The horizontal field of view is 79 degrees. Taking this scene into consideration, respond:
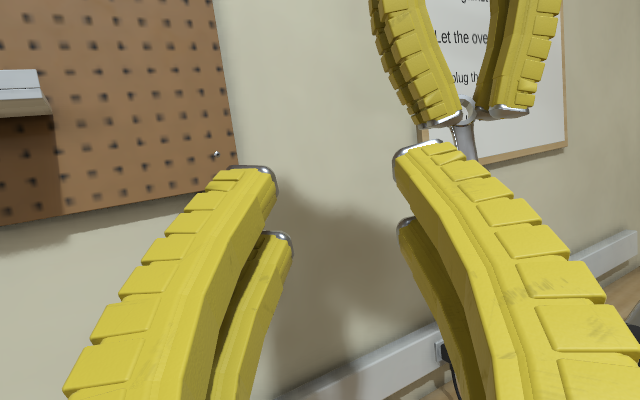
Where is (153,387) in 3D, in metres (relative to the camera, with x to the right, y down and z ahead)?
(-0.030, 0.034, 0.070)

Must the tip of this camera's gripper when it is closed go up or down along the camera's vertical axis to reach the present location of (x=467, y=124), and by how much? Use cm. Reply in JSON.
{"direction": "up", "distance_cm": 5.2}

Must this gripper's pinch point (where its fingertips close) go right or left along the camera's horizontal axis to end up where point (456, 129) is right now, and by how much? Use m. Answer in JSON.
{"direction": "right", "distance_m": 0.079}

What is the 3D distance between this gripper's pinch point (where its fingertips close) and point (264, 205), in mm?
30

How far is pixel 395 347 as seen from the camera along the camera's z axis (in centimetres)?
64.1

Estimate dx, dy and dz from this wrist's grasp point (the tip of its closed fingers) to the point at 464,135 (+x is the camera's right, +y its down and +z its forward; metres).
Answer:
(0.084, -0.045, 0.098)

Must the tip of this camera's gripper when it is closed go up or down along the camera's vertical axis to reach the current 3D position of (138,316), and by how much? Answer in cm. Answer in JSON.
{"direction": "down", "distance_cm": 2.1}

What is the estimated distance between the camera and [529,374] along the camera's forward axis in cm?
6.1

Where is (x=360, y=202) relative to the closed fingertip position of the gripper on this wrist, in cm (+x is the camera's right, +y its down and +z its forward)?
(5.6, -0.1, 46.4)

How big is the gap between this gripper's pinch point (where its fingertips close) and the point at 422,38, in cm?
12.0

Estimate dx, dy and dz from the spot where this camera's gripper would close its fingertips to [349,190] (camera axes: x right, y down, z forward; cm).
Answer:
(3.8, -1.9, 45.2)

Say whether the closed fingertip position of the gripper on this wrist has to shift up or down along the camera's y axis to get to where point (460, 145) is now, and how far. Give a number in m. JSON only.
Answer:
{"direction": "up", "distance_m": 0.039}

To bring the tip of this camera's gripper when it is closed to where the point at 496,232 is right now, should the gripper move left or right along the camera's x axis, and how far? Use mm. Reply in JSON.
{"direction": "right", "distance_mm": 33}

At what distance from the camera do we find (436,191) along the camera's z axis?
110 mm

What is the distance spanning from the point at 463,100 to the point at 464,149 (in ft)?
0.11

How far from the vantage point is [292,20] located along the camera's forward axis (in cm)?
53.2

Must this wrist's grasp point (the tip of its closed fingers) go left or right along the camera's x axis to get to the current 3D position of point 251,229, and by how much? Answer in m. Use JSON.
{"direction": "left", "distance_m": 0.028}

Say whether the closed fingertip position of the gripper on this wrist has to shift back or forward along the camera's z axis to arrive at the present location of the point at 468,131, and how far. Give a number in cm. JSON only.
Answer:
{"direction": "forward", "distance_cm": 9.8}
